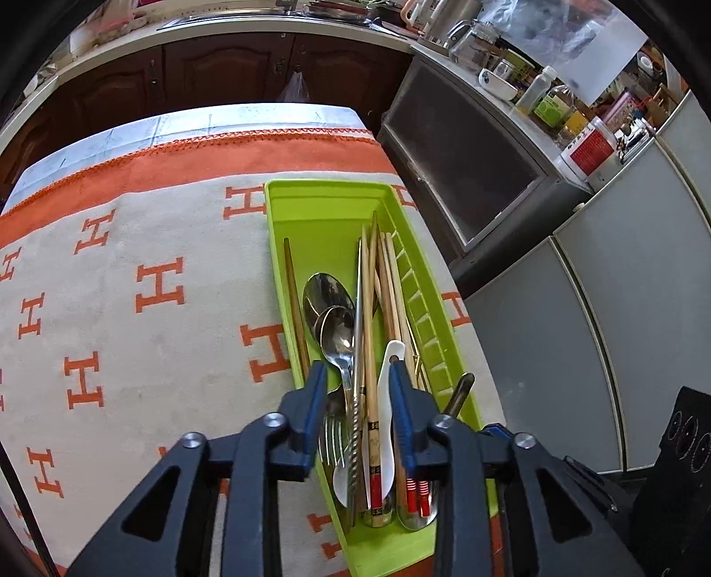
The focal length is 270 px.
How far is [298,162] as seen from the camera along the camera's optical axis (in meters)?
0.29

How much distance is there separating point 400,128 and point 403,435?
91.5 cm

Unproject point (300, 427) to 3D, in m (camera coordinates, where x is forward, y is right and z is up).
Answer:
(0.079, -0.017, -0.040)

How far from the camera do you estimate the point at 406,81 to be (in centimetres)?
65.0

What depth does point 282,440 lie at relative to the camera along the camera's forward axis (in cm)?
7.6

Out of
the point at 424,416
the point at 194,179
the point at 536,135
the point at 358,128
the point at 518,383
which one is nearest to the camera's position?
the point at 424,416

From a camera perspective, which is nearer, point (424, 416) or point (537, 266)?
point (424, 416)

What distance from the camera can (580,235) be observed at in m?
0.38

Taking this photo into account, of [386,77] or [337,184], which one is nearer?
[337,184]

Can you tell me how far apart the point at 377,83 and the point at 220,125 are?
2.226 feet

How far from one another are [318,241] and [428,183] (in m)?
0.58

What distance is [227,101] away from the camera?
0.58 meters

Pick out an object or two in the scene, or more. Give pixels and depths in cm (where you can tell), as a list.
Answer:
- fork (331, 433): 17.2 cm
- table (133, 275): 17.8 cm
- grey cabinet (467, 147): 55.5 cm
- fridge (622, 275)
- white ceramic spoon (384, 400)
- lime green utensil tray (320, 209): 24.5 cm

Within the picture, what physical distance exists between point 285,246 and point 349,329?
0.09m

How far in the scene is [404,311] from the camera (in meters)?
0.22

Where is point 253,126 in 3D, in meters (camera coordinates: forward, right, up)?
(0.303, -0.140, 0.243)

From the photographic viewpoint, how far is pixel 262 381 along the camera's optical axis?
18.1cm

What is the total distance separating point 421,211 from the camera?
0.78 m
